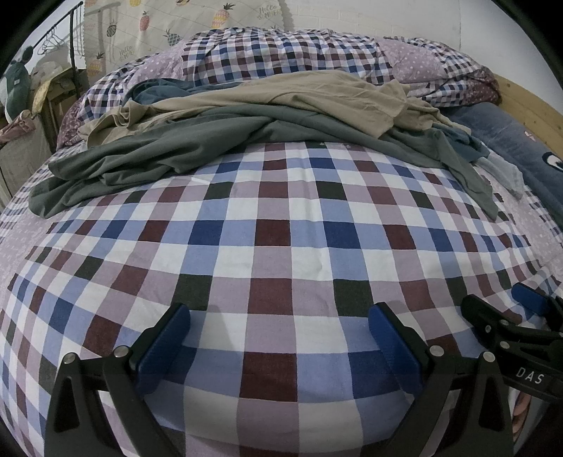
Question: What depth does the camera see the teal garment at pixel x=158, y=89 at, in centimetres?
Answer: 31cm

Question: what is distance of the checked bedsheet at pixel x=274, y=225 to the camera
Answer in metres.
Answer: 0.16m

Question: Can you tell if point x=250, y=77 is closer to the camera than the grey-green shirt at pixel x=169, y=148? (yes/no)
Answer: No

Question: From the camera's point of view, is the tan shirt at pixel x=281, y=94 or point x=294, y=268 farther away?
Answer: The tan shirt at pixel x=281, y=94

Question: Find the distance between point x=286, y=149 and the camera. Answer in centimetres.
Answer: 24cm

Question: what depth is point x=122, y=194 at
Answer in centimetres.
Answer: 20cm

